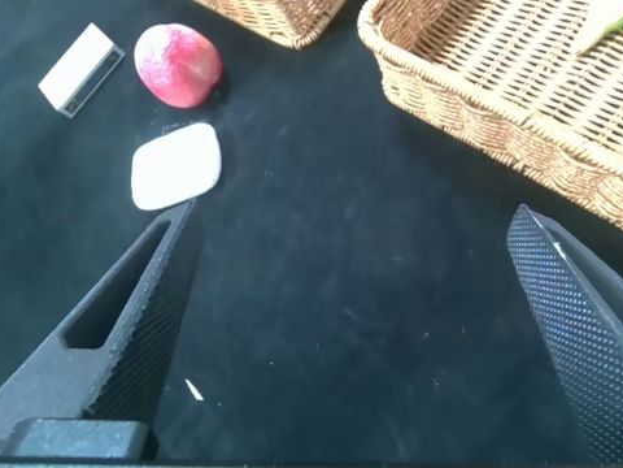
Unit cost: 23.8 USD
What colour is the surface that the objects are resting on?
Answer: Very dark blue-black
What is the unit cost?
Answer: The unit cost is 23.8 USD.
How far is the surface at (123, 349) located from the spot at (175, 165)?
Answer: 13 inches
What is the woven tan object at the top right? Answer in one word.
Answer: Basket
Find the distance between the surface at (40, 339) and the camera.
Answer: 16 inches
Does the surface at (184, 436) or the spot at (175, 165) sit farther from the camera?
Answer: the spot at (175, 165)
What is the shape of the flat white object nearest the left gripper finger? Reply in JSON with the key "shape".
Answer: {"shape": "rounded rectangle"}
